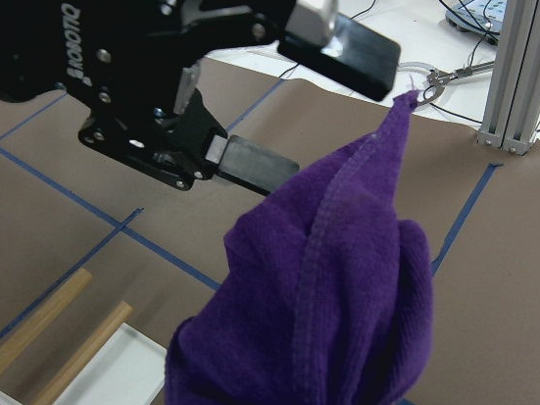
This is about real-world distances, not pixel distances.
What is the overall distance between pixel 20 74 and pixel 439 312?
45.2 cm

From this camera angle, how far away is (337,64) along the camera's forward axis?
0.15 metres

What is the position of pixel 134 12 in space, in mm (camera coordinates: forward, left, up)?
(148, 44, 62)

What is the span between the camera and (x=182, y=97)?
178mm

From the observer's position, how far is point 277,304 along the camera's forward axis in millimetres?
161

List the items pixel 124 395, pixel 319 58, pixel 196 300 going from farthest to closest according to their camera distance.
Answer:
1. pixel 196 300
2. pixel 124 395
3. pixel 319 58

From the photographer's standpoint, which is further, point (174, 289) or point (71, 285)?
point (174, 289)

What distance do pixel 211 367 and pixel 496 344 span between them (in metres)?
0.39

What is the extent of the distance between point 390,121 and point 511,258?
40.1cm

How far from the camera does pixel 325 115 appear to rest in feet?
2.44

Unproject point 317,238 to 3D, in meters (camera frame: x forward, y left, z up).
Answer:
(0.160, -0.017, -0.013)

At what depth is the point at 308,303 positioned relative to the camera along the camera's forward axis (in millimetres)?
154

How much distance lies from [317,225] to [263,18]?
0.07m

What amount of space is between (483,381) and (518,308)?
92 mm

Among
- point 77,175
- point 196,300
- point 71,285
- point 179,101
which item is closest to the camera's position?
point 179,101

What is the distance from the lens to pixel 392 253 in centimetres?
16.0

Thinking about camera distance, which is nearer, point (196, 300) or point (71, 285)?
point (71, 285)

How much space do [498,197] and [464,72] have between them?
427 millimetres

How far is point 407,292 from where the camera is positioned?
160 millimetres

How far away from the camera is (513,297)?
0.48 meters

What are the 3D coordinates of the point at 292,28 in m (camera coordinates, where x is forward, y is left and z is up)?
(0.141, -0.007, 0.055)

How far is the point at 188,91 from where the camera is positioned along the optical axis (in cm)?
17.5

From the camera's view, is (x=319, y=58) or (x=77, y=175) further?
(x=77, y=175)
